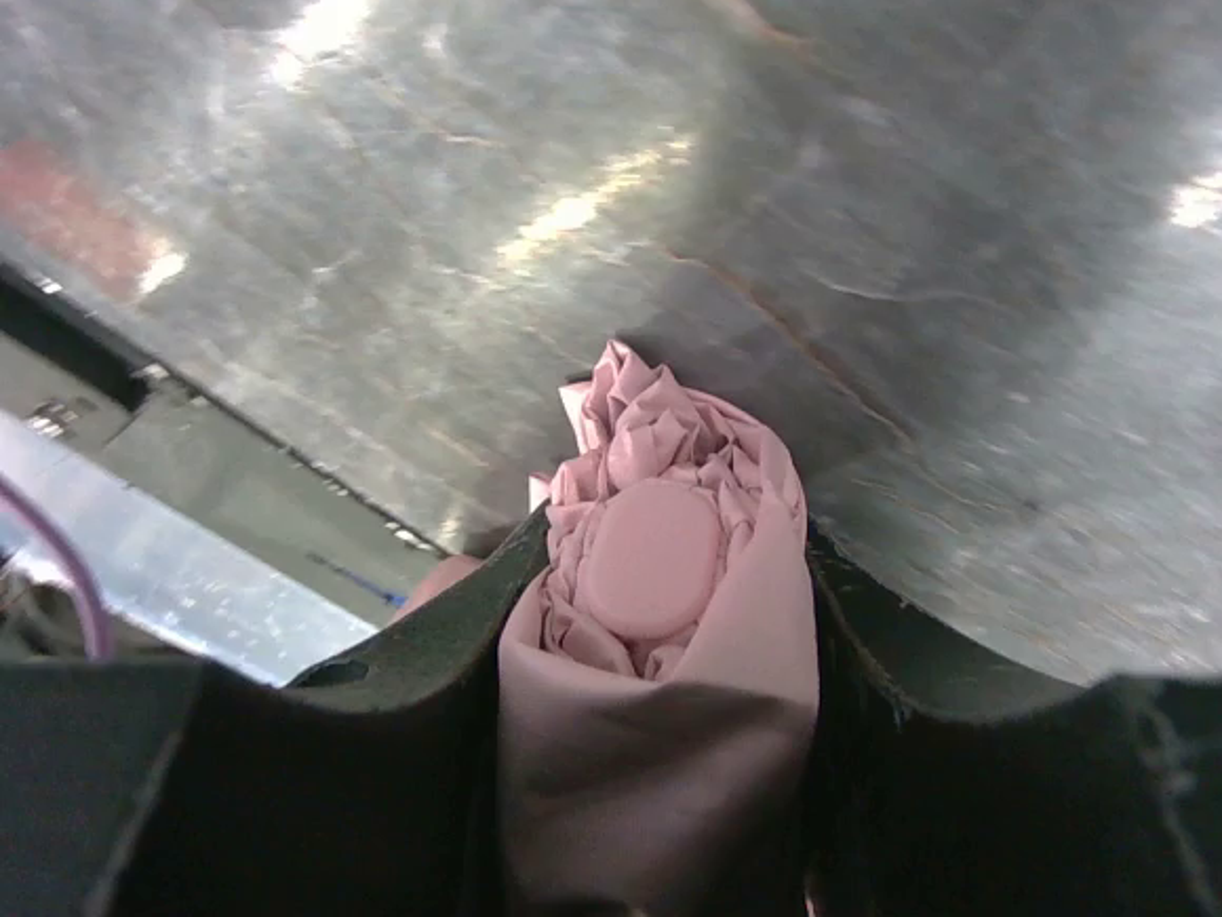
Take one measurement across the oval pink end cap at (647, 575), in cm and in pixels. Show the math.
Actual size ≈ 2.1 cm
Endpoints: (620, 637), (687, 487)
Size in the image = √((687 - 620)² + (637 - 487)²) = 164 px
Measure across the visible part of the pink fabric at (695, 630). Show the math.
Actual size ≈ 3.4 cm
Endpoints: (507, 626), (814, 633)
Size in the image = √((814 - 507)² + (633 - 626)²) = 307 px
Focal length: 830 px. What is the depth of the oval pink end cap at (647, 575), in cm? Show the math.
Depth = focal length · actual size / size in the image = 830 · 2.1 / 164 = 10.6 cm
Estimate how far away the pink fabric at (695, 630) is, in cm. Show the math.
Depth = focal length · actual size / size in the image = 830 · 3.4 / 307 = 9.2 cm
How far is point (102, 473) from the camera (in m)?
0.29
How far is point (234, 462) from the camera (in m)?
0.24
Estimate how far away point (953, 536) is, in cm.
13.7
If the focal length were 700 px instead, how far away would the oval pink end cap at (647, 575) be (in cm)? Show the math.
Depth = focal length · actual size / size in the image = 700 · 2.1 / 164 = 9.0 cm
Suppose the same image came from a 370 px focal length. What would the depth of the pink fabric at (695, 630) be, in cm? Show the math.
Depth = focal length · actual size / size in the image = 370 · 3.4 / 307 = 4.1 cm
